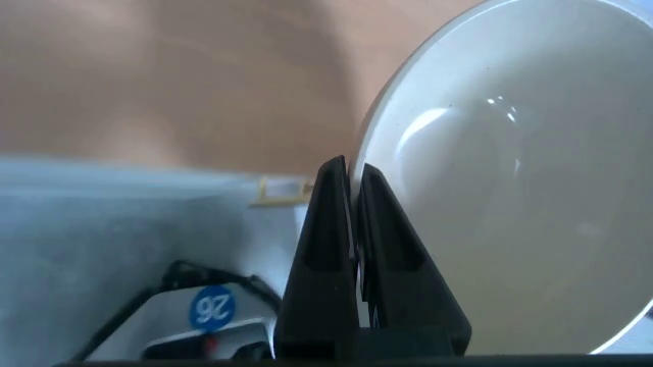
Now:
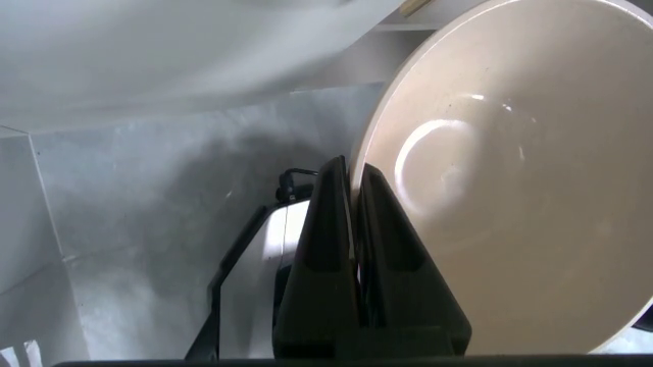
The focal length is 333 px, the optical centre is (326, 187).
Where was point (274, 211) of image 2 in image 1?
[157, 293]
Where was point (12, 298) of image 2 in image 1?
out of view
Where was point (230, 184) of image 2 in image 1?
[123, 256]
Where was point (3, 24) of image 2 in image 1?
out of view
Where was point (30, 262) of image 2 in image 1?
out of view
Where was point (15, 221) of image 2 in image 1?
out of view
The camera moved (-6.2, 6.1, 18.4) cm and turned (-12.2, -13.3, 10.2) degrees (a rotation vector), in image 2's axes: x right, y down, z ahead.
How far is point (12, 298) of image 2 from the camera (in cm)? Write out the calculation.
Same point in image 1: out of view, so can't triangulate
Estimated depth ≈ 41.2 cm
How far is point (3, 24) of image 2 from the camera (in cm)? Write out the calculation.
Same point in image 1: out of view, so can't triangulate
Estimated depth ≈ 20.5 cm
